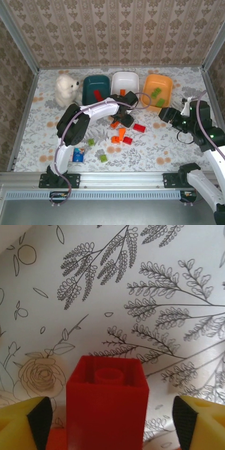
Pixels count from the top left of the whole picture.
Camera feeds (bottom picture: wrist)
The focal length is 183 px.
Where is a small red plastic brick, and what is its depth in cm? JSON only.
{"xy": [107, 398], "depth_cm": 6.9}
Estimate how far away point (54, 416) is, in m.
0.109
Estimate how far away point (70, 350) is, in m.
0.098
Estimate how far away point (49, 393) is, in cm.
10.6
